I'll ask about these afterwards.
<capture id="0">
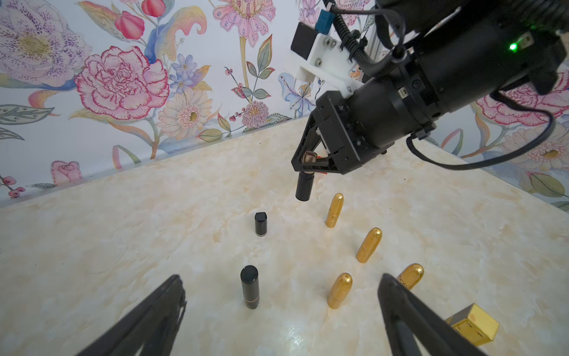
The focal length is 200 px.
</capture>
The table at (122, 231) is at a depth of 34 centimetres.
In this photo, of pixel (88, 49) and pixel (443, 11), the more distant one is pixel (88, 49).
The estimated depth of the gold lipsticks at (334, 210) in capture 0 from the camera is 34 centimetres.
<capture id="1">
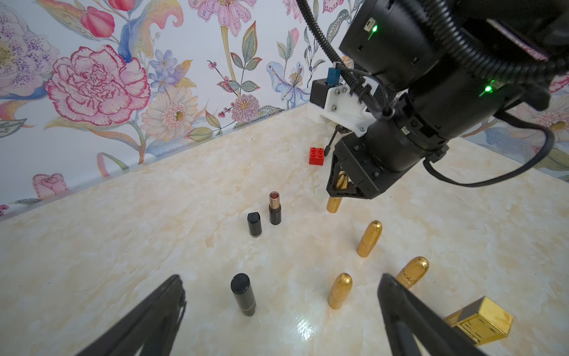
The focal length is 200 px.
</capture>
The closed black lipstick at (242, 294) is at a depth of 20 centimetres.
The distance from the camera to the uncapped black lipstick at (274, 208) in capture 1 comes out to 32 centimetres.
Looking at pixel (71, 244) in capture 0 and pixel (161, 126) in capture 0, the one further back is pixel (161, 126) in capture 0.
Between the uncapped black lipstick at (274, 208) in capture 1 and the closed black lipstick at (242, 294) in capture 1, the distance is 14 centimetres.
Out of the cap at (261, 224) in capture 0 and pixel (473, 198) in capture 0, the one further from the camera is pixel (473, 198) in capture 0.
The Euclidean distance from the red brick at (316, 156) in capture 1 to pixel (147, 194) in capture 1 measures 36 centimetres.
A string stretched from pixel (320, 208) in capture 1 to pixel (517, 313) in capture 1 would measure 28 centimetres.
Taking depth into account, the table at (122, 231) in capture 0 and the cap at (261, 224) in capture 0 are 24 centimetres apart.
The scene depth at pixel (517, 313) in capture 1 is 26 centimetres.
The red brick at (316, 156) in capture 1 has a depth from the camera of 45 centimetres.
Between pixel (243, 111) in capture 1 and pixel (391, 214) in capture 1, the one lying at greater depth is pixel (243, 111) in capture 1.
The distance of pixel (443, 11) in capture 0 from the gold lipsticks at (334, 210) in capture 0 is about 27 centimetres.
